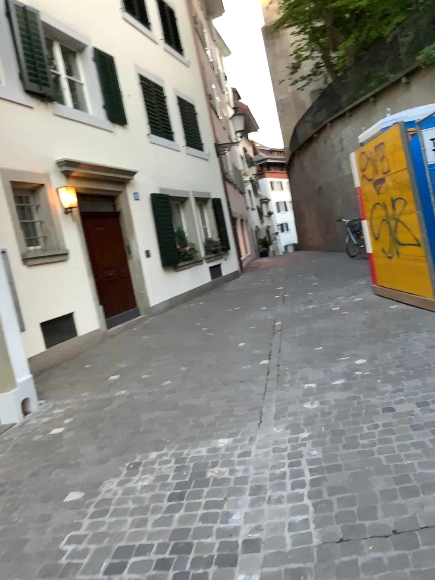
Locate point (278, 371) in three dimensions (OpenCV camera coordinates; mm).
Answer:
(580, 818, 4516)

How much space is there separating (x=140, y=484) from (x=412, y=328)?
10.8ft

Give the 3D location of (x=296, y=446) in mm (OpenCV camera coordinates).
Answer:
(486, 983, 2932)

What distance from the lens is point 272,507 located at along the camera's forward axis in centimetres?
236

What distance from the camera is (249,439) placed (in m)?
3.17

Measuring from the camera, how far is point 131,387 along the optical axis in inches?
190

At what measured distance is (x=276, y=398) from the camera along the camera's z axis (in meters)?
3.82

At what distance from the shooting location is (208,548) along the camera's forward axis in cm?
216

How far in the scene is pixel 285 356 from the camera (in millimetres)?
4992

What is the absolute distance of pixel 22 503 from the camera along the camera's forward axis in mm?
2877

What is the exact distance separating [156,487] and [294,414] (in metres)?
1.13

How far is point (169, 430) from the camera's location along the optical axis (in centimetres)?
358

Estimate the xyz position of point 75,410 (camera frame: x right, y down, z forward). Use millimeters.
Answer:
(-1286, 1147, 4402)

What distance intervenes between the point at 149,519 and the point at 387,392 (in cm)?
186

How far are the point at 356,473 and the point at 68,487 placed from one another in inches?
67.6

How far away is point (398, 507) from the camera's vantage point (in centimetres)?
213
